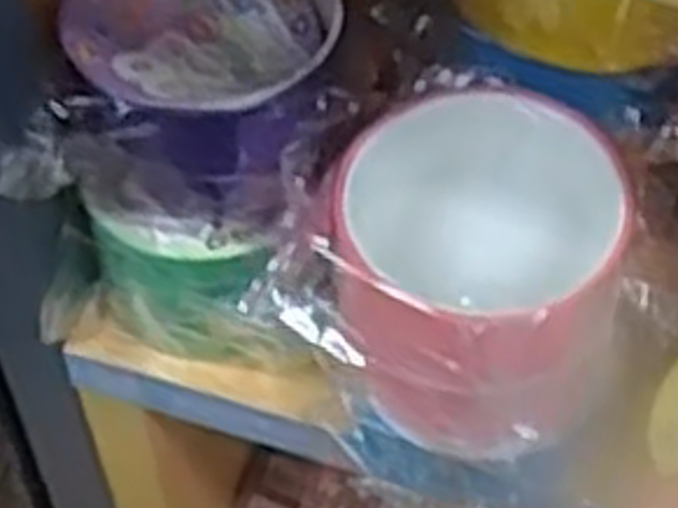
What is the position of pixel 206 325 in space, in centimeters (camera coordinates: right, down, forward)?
(-4.5, 2.4, 53.7)

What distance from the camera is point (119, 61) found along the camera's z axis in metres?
0.469

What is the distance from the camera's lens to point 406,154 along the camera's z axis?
18.38 inches

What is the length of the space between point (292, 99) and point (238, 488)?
1.008ft

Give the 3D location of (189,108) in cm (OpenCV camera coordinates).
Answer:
(-4.3, -4.2, 44.9)

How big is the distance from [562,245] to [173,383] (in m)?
0.160

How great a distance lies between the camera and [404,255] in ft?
1.568

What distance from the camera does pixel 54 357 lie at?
55.8 centimetres

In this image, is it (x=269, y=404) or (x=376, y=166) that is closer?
(x=376, y=166)

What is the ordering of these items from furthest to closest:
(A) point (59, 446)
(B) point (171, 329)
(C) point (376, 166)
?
(A) point (59, 446) > (B) point (171, 329) > (C) point (376, 166)

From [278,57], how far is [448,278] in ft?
0.287

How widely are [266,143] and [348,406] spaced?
0.090 m

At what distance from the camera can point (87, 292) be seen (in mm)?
537

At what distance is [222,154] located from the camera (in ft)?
1.523

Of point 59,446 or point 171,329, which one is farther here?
point 59,446

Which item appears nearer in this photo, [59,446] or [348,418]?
[348,418]

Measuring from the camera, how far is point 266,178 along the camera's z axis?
1.557 feet

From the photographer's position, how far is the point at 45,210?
0.510 meters

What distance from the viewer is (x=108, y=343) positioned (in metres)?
0.553

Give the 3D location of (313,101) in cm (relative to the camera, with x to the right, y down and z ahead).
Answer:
(-0.8, -4.6, 46.8)

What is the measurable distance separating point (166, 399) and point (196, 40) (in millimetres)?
146

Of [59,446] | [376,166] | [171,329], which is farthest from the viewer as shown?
[59,446]

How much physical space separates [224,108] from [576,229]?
0.113 m
